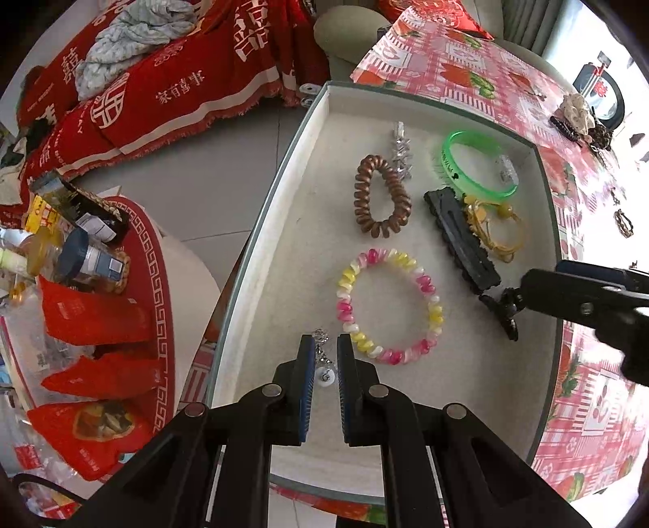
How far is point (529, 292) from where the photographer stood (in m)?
0.118

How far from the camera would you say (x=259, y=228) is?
0.138 metres

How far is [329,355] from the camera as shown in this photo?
0.145 meters

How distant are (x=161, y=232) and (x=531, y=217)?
639mm

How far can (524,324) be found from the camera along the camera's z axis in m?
0.139

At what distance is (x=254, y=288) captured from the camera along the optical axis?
14.5cm

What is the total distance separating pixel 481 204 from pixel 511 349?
11.1 centimetres

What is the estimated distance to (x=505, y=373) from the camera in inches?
5.21

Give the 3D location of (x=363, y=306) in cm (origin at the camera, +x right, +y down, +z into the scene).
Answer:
(2.2, 1.8, 15.0)

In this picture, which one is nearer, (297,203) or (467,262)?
(467,262)

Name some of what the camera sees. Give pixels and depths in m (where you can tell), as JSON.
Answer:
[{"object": "bronze coil hair tie", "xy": [381, 199]}, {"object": "silver star clip", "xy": [400, 152], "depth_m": 0.175}, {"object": "black scalloped hair clip", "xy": [460, 240], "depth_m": 0.153}, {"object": "yellow cord bracelet", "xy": [497, 230]}, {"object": "white bead", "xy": [326, 379], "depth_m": 0.138}, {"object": "pale tray", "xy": [284, 228], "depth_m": 0.169}]

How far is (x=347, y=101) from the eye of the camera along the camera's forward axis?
0.185 m

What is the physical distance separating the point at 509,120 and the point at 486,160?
0.406 feet

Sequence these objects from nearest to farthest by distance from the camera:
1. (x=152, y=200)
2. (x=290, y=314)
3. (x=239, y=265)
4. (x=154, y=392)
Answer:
(x=239, y=265) < (x=290, y=314) < (x=154, y=392) < (x=152, y=200)

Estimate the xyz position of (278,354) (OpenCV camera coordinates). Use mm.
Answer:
(-30, 47, 148)

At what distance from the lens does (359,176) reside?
0.154m

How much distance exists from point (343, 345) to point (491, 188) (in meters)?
0.179

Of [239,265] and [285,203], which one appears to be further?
[285,203]
